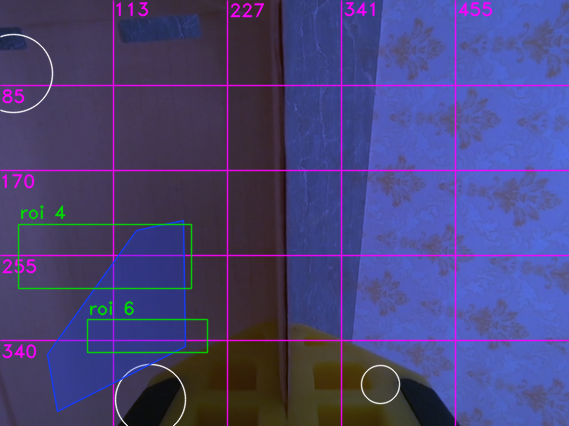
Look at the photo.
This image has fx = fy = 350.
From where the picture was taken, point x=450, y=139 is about 0.37 m away.
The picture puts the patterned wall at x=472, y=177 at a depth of 0.36 m.
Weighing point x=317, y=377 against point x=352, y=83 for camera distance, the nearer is point x=317, y=377.
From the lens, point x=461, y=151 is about 0.36 m away.
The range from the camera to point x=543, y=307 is 0.35 m.
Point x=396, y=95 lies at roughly 0.38 m from the camera.
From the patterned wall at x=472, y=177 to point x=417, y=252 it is 0.10 m.
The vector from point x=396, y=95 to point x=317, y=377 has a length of 0.37 m.
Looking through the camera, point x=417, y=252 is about 0.41 m away.
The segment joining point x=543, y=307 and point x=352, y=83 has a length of 0.30 m.
